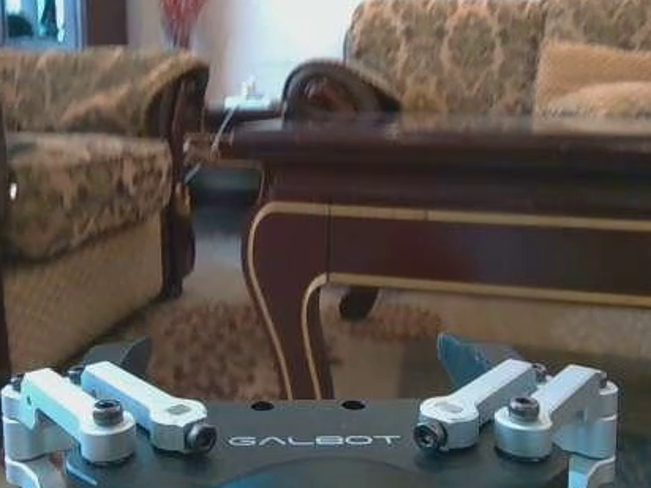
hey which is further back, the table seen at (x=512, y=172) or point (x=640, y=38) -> point (x=640, y=38)
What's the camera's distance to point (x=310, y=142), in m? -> 0.751 meters
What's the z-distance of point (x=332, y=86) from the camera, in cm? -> 194.4 centimeters
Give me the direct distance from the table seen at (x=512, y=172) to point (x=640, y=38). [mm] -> 1962 millimeters
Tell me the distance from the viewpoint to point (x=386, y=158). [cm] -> 74.9 centimeters
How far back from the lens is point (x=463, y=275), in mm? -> 790 millimeters
